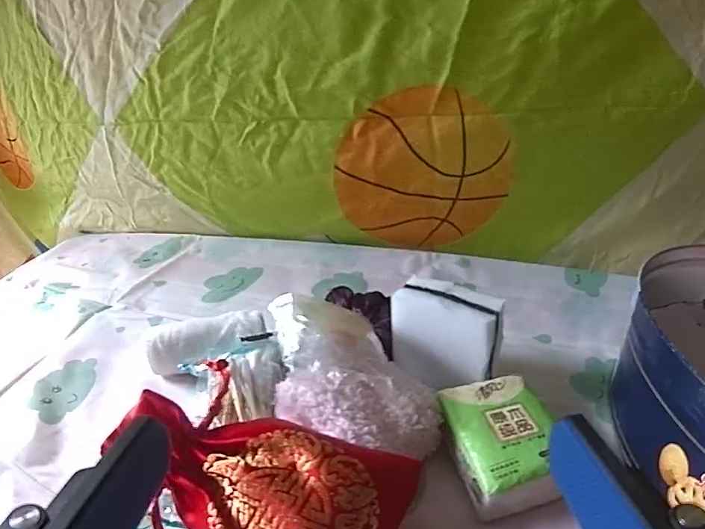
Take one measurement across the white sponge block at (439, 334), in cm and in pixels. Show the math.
True size ≈ 6.1 cm
Edge pixels: (391, 327), (500, 345)
Apparent size = √((500 - 391)² + (345 - 327)²) = 110 px
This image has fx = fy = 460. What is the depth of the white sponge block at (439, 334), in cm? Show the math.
Distance = focal length × true size / apparent size = 460 × 6.1 / 110 = 25.5 cm
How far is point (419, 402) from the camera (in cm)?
20.9
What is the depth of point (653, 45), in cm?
25.4
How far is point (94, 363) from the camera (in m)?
0.281
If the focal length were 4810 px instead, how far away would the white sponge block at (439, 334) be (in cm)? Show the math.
Distance = focal length × true size / apparent size = 4810 × 6.1 / 110 = 266.7 cm
